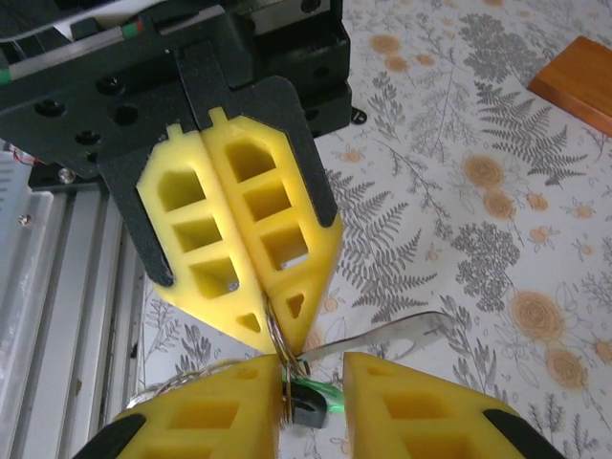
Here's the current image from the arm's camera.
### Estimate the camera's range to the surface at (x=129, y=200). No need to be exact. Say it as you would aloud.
ninety-four millimetres

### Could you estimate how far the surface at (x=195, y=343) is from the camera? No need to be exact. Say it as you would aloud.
two hundred seventy-six millimetres

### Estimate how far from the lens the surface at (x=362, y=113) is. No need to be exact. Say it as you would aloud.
four hundred five millimetres

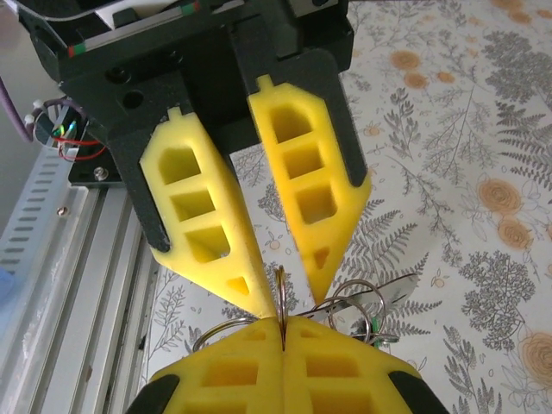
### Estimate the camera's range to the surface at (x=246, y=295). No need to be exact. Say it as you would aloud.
ninety-five millimetres

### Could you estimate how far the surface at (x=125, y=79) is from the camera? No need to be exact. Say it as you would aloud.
one hundred millimetres

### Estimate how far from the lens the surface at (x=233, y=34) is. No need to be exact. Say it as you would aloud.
ninety-six millimetres

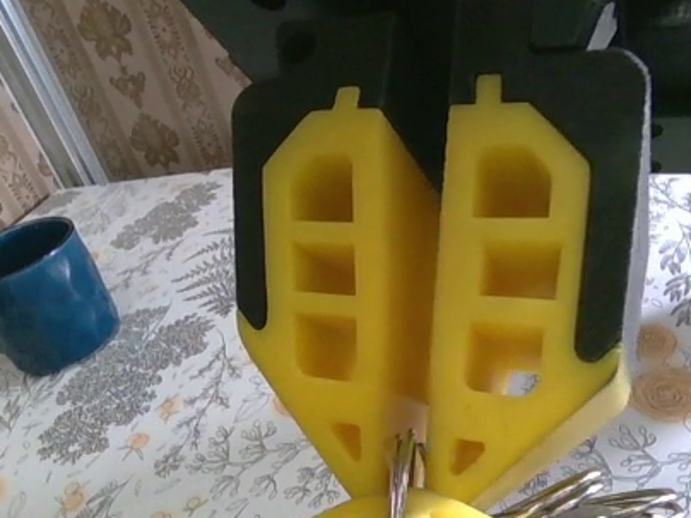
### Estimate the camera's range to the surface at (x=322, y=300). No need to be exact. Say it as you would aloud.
one hundred one millimetres

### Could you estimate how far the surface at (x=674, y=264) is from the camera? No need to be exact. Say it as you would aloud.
four hundred nine millimetres

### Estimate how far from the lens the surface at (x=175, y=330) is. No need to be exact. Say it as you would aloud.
four hundred ninety-seven millimetres

